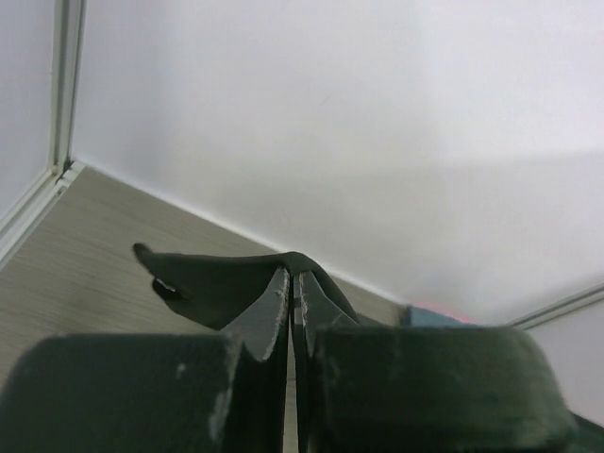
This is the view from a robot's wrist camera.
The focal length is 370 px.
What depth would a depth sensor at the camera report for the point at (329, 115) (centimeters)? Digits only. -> 63.7
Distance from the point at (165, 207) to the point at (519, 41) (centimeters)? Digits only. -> 71.1
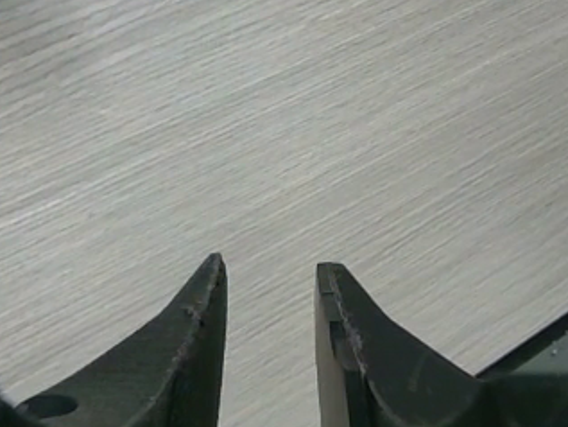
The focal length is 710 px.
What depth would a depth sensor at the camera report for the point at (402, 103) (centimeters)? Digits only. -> 31.3
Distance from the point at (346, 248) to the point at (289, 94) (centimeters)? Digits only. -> 8.7
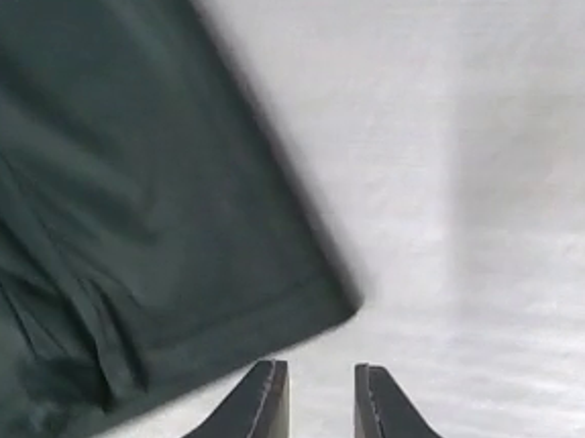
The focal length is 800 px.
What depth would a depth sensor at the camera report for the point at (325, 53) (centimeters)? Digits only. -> 25.7
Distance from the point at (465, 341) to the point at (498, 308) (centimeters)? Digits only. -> 1.6
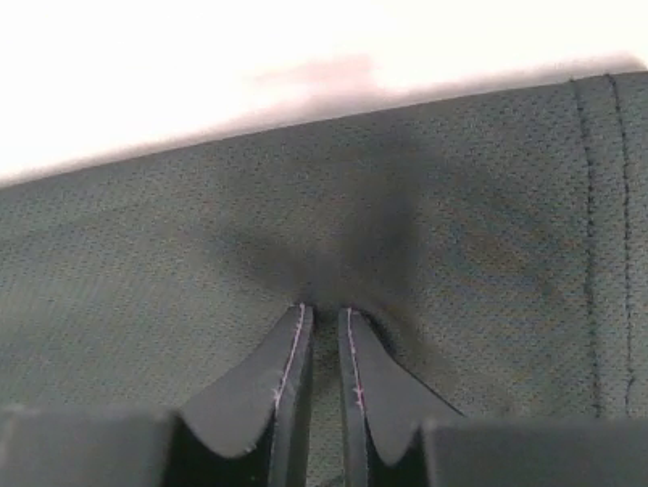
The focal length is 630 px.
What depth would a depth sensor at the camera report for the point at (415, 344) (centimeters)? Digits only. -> 14.1
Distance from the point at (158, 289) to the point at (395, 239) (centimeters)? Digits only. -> 5.7
